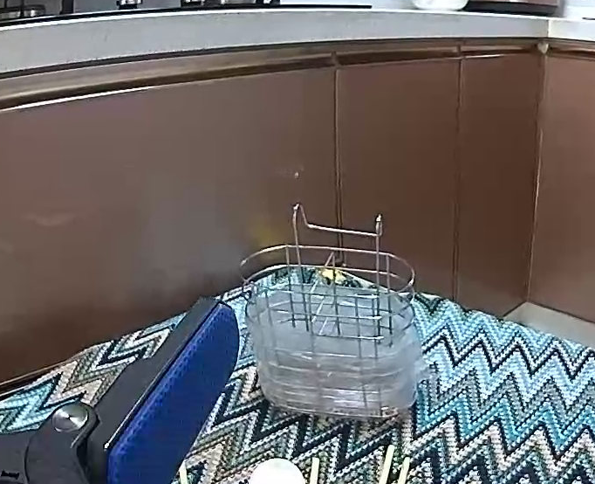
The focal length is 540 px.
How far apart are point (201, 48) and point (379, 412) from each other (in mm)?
437

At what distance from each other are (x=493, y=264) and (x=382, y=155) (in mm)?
474

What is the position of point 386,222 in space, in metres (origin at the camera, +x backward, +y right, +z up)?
(-0.897, 0.150, 0.033)

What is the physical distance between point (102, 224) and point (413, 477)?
0.425m

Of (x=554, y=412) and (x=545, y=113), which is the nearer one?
(x=554, y=412)

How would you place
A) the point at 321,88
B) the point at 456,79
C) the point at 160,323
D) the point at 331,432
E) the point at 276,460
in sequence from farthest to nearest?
the point at 456,79 > the point at 321,88 > the point at 160,323 > the point at 331,432 > the point at 276,460

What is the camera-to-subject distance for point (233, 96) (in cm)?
65.5

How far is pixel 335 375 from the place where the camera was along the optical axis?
0.445 meters

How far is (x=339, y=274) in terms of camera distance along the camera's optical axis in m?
0.728

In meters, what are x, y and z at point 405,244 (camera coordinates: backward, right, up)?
(-0.943, 0.190, -0.004)

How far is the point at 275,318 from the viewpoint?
451mm

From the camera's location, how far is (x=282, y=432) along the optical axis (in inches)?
18.09

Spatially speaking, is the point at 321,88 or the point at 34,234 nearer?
the point at 34,234

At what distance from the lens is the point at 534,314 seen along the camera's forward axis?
4.250 feet

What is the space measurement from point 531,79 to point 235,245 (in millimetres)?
759

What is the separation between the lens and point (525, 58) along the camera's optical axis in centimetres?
101.0

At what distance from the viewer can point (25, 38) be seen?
1.570ft

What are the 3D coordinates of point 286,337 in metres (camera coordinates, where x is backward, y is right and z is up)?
(-0.444, -0.011, -0.079)

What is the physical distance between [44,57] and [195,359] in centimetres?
50.6

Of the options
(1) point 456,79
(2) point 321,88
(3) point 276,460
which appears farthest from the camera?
(1) point 456,79

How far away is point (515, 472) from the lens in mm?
378

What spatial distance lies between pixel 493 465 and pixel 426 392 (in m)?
0.112
